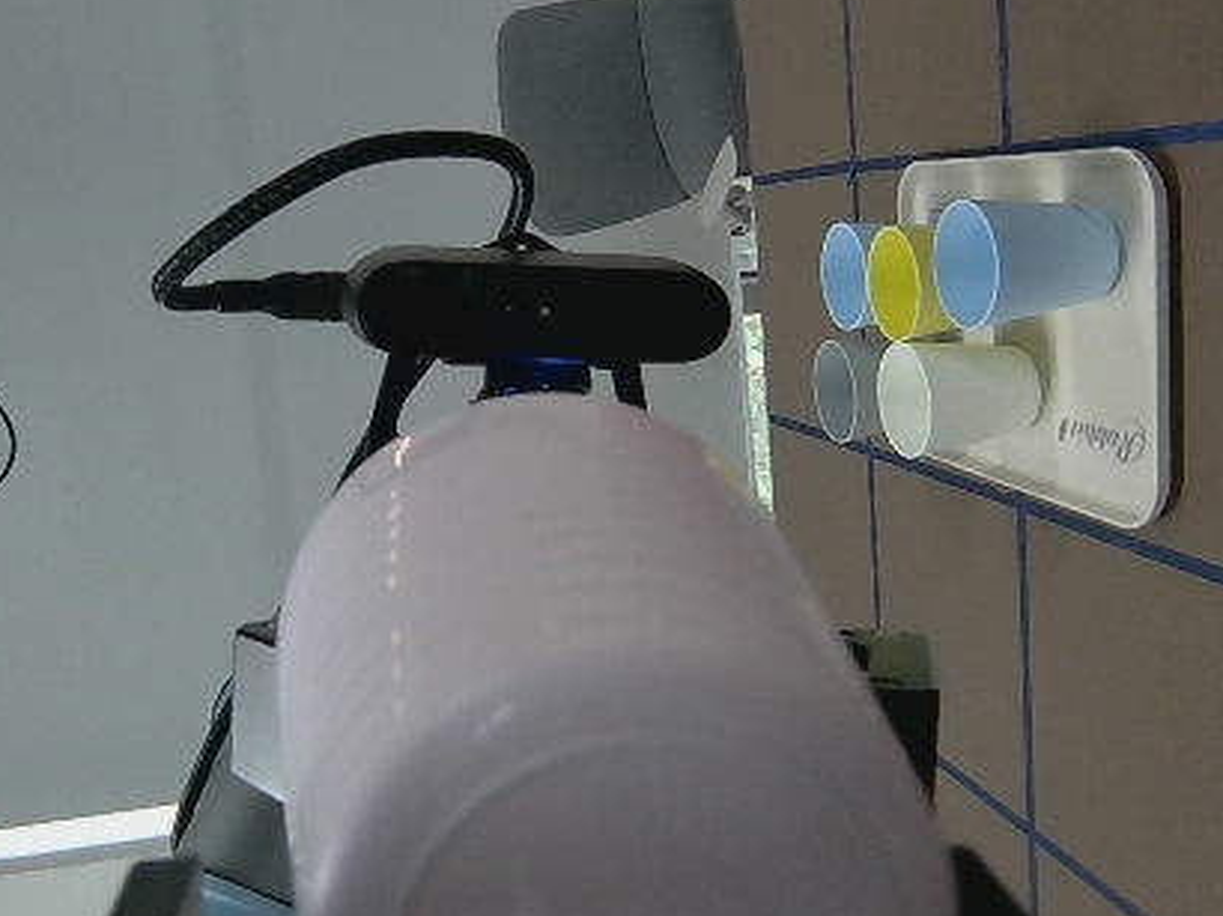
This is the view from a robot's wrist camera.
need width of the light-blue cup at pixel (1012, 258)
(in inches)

2.5 inches

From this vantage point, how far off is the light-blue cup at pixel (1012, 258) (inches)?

30.9 inches

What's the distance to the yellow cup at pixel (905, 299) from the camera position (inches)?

36.1 inches

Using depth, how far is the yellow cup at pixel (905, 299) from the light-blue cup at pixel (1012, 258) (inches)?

5.3 inches

